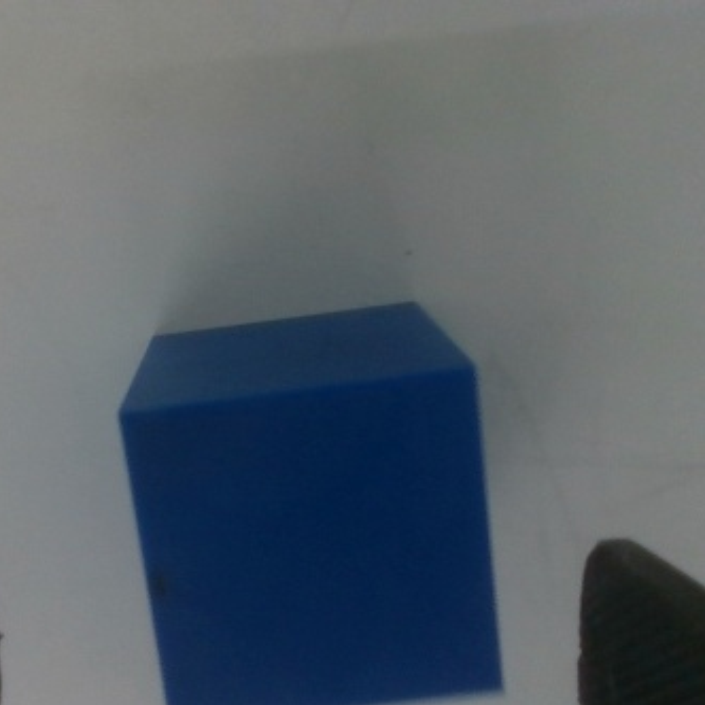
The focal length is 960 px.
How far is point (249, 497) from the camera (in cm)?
13.5
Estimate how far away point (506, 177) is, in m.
0.17
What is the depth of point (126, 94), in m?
0.17
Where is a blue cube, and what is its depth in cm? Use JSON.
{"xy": [313, 510], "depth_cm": 13.5}
